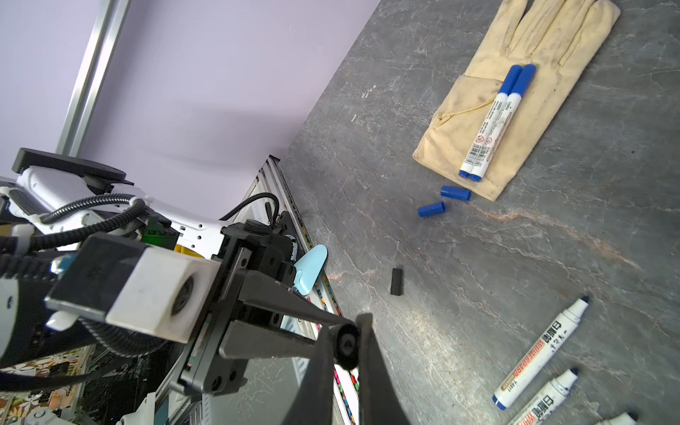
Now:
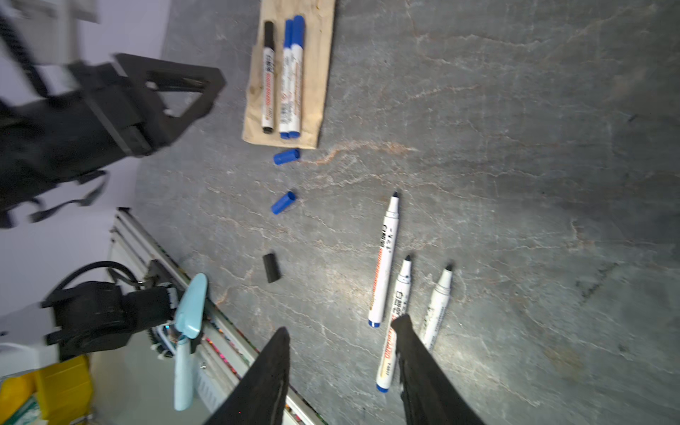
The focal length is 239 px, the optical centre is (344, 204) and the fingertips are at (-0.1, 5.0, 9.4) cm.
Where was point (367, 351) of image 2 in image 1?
[475, 420]
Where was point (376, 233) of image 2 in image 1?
[537, 320]
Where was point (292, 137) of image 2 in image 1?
[471, 179]
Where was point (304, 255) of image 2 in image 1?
[436, 291]
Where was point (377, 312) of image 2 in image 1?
[509, 397]
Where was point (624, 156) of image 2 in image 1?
out of view
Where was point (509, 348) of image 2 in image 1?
out of view
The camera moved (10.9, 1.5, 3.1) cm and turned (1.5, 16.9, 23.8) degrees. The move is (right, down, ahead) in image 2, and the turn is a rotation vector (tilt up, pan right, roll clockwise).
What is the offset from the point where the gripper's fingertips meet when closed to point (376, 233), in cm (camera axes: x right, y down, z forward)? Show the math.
In image 1: (537, 320)
Lens distortion: small
Corrected for the turn = (537, 320) rotated by (-1.5, -16.9, -23.8) degrees = (467, 246)
Parallax in x = 467 - 376 = 91 px
Pixels from centre = 467 - 344 = 123 px
Depth = (focal length · move right - pixels from centre · move ahead) / parallax = (239 · 10.9 - 123 · 3.1) / 91 = (2605.1 - 381.3) / 91 = 2223.8 / 91 = 24.4 cm
Right of the camera ≈ 3.3 cm
Down from the camera ≈ 2.7 cm
From the fingertips = (right, down, depth) - fingertips = (3.3, 2.7, 24.4) - (-0.1, 5.0, 9.4) = (3.4, -2.3, 15.0) cm
Is that point where the fingertips would close? no
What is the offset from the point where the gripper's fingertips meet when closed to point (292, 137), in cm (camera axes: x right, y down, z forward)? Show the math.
In image 1: (471, 179)
Lens distortion: small
Corrected for the turn = (471, 179) rotated by (-1.5, -16.9, -23.8) degrees = (375, 156)
Parallax in x = 375 - 292 = 83 px
Pixels from centre = 375 - 344 = 31 px
Depth = (focal length · move right - pixels from centre · move ahead) / parallax = (239 · 10.9 - 31 · 3.1) / 83 = (2605.1 - 96.1) / 83 = 2509 / 83 = 30.2 cm
Right of the camera ≈ -6.6 cm
Down from the camera ≈ -8.0 cm
From the fingertips = (right, down, depth) - fingertips = (-6.6, -8.0, 30.2) - (-0.1, 5.0, 9.4) = (-6.5, -13.0, 20.8) cm
Is that point where the fingertips would close? no
